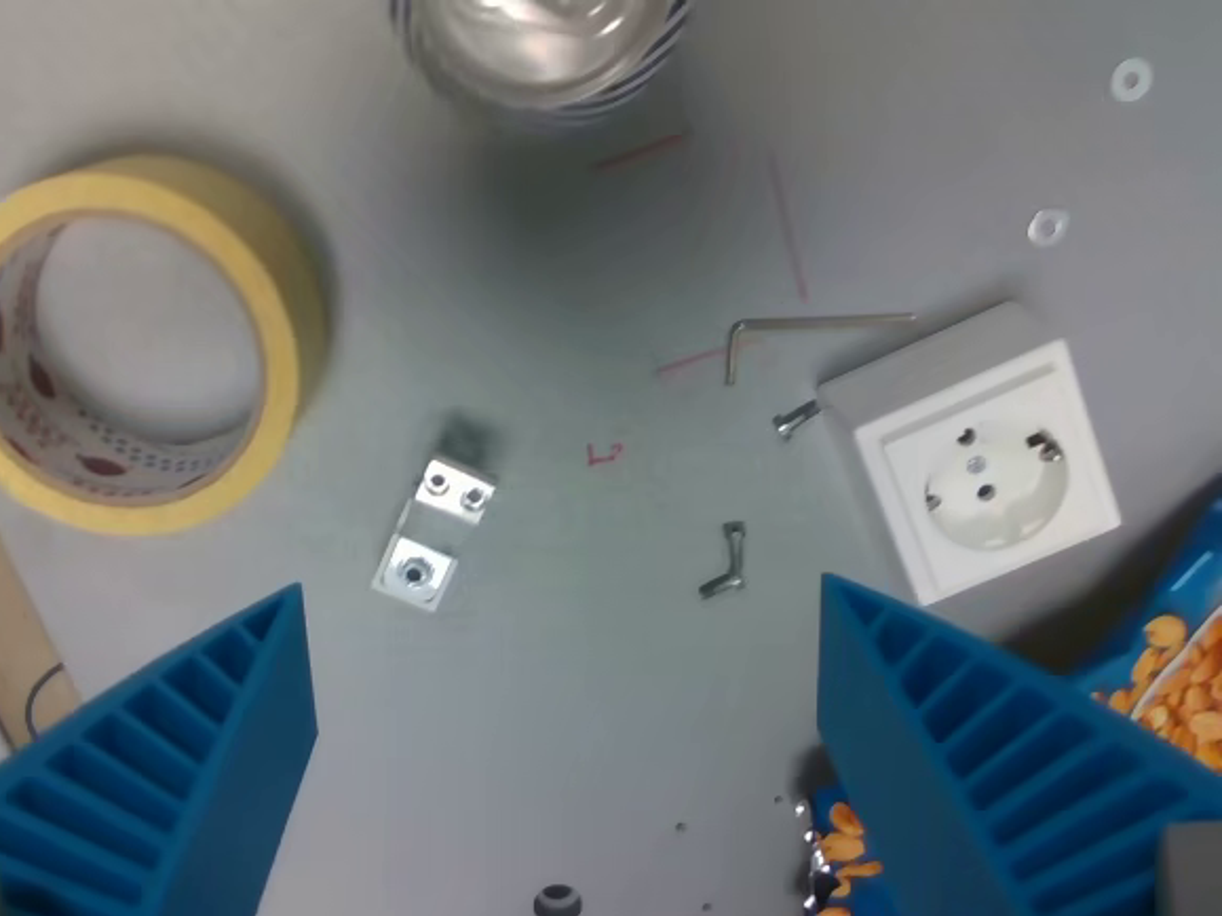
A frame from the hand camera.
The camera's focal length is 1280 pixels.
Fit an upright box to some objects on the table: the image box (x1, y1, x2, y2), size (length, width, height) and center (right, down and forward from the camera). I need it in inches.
- white power socket: [819, 304, 1121, 604]; [2.5, 2.5, 2.0]; [4.1, -0.1, 15.6] in
- metal bracket: [371, 456, 496, 612]; [2.0, 0.9, 1.2]; [-2.2, 0.8, 15.9] in

